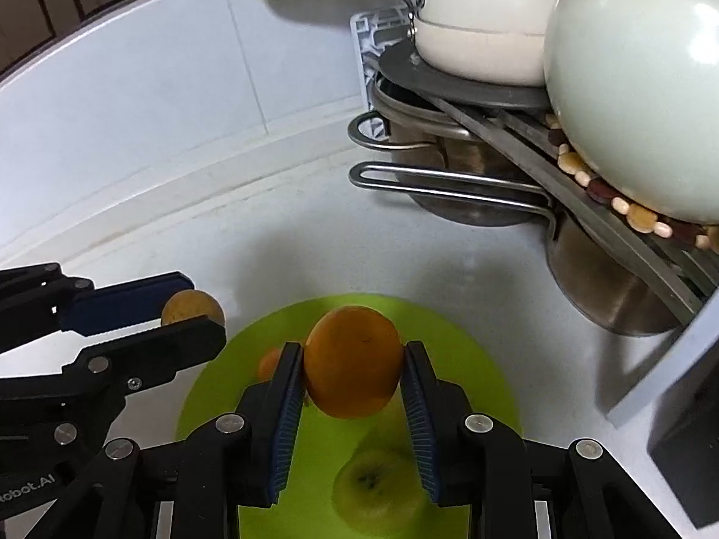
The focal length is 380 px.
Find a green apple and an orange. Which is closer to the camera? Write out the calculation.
Green apple: at (379, 497), depth ≈ 15.3 cm
Orange: at (352, 350), depth ≈ 10.3 cm
Compare the depths: 10.3 < 15.3
Closer to the camera: orange
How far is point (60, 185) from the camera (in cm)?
35.6
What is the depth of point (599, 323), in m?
0.239
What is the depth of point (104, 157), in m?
0.361
